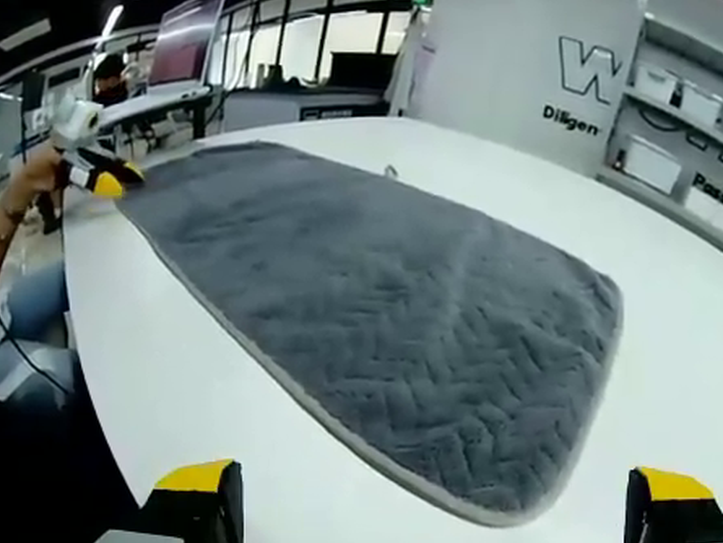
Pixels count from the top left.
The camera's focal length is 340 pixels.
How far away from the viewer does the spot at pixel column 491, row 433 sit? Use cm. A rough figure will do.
16 cm

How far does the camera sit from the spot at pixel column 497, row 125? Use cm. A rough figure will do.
250 cm

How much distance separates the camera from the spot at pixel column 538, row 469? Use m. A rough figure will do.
0.14 m

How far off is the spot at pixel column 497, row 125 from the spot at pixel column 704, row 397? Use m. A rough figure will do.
2.79 m

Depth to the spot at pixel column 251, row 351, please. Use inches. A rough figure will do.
8 in

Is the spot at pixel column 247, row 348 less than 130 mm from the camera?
nope

